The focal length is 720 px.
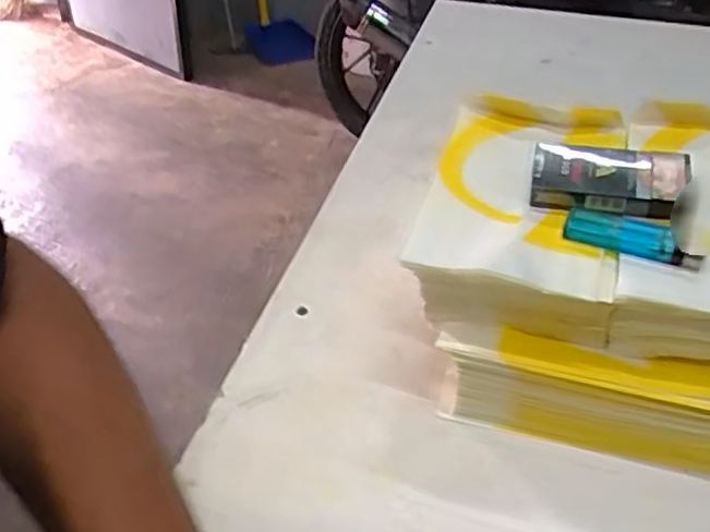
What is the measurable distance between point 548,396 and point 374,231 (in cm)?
25.5

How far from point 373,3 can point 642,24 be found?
3.112ft

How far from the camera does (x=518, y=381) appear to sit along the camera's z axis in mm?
425

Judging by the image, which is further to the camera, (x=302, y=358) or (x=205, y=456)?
(x=302, y=358)

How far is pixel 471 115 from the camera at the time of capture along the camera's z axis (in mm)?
531

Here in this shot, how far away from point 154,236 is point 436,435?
1.522m

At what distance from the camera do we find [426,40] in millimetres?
1087

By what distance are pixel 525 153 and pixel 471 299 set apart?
0.123 meters

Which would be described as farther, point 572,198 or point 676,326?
point 572,198

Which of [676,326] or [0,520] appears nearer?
[676,326]

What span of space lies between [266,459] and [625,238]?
25.2 centimetres

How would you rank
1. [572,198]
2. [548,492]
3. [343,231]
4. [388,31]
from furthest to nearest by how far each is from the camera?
[388,31] > [343,231] > [572,198] > [548,492]

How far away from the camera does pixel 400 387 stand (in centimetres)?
46.7

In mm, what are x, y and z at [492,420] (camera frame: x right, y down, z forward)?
(85, 96, 441)

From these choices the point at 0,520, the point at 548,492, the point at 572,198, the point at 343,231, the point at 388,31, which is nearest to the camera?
the point at 548,492

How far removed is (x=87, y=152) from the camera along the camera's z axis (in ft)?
7.672

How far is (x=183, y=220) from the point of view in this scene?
184.7 cm

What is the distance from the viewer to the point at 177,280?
1693mm

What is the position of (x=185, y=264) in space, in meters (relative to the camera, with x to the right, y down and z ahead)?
(-0.403, -0.004, 1.720)

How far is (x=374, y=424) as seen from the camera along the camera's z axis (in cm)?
43.6

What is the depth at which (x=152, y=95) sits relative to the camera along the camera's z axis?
9.091 ft

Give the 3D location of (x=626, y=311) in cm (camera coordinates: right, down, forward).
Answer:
(15.6, 2.6, 40.5)

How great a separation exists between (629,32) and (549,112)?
2.729ft
